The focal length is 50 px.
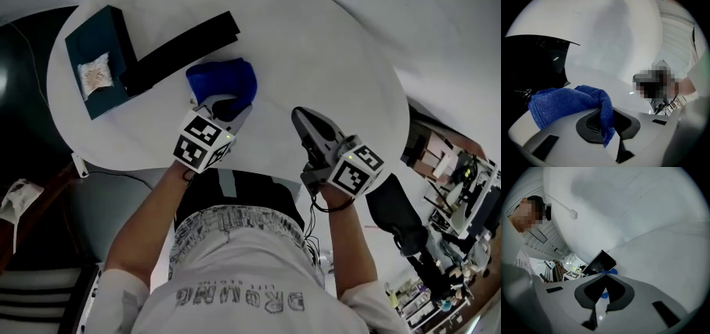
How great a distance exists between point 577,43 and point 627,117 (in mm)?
381

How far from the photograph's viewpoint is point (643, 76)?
122mm

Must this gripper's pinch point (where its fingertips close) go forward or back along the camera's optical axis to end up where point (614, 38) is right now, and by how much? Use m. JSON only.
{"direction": "forward", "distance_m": 0.186}

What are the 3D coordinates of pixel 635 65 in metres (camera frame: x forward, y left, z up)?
(0.592, -0.409, 0.241)

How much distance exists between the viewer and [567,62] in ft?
0.853

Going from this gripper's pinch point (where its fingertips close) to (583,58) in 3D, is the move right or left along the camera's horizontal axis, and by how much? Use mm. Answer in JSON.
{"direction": "left", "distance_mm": 161}

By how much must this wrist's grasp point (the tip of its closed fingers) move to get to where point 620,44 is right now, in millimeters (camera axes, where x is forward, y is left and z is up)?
(243, -121, 383)

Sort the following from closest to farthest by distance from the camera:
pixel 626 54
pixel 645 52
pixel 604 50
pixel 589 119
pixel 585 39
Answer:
pixel 589 119
pixel 585 39
pixel 604 50
pixel 626 54
pixel 645 52

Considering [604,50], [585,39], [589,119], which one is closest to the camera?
[589,119]

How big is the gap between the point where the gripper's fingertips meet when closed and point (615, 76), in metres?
0.457

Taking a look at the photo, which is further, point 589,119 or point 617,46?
point 617,46

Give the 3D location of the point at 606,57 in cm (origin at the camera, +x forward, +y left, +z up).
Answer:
(38.1, -1.1, 21.1)

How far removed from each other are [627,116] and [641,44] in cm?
77.2

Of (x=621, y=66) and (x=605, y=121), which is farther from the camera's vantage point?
(x=621, y=66)

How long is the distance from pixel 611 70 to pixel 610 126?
0.460m

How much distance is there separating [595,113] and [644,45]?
879mm

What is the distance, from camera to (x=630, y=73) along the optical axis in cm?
60.7

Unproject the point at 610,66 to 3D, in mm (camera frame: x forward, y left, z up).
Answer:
(450, -43, 161)

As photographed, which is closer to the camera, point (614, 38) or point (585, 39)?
point (585, 39)

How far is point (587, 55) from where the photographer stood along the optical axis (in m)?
0.297

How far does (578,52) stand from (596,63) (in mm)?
155

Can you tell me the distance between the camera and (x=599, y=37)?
0.829ft

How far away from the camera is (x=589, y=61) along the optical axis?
1.101 feet

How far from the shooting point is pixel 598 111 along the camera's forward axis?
86 millimetres

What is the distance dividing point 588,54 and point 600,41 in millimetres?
121

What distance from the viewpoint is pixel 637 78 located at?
0.425 ft

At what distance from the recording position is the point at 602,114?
84 mm
